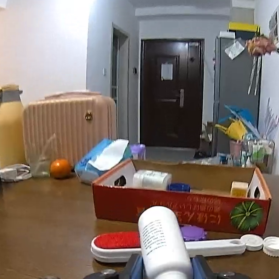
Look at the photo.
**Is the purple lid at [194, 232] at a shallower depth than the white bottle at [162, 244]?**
no

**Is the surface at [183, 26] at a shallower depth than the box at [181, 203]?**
no

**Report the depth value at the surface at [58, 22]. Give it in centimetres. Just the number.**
305.1

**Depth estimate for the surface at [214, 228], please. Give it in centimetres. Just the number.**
45.0

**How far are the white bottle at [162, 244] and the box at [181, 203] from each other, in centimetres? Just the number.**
33.5

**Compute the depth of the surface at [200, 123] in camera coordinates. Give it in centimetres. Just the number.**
502.5

